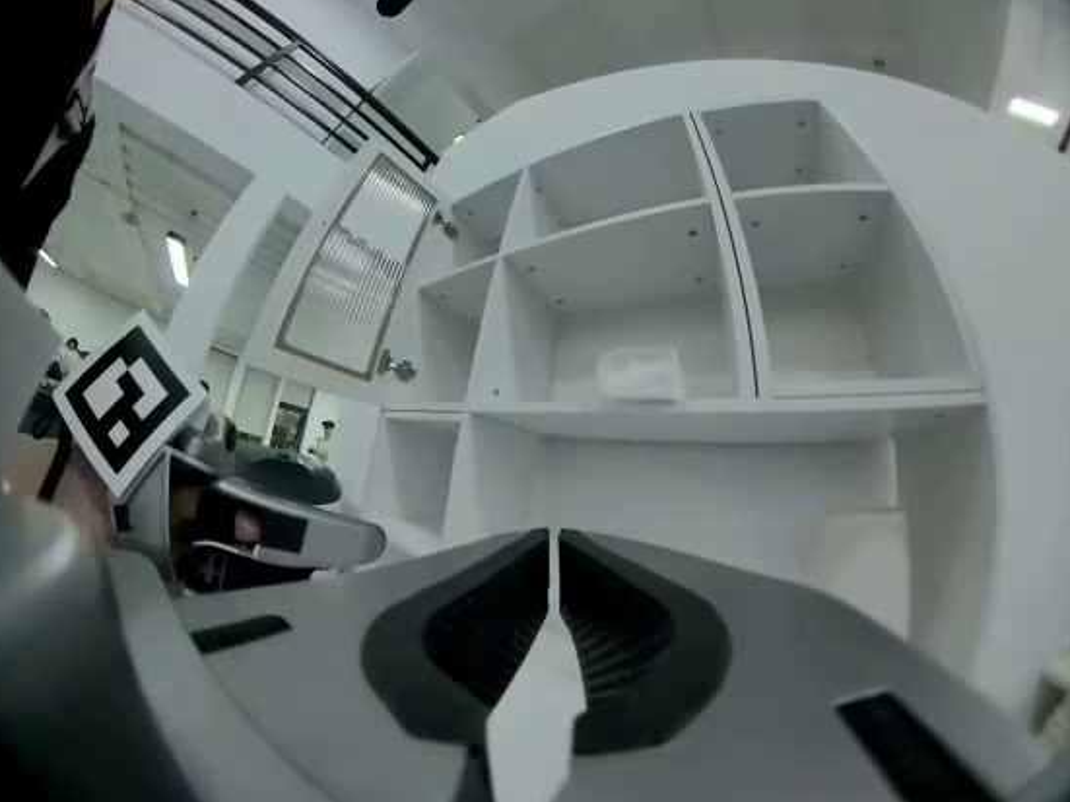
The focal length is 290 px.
width of the pack?
A) 3.1 centimetres
B) 6.7 centimetres
C) 14.1 centimetres
B)
what is distance of the pack to the camera
A) 32.8 centimetres
B) 19.5 centimetres
A)
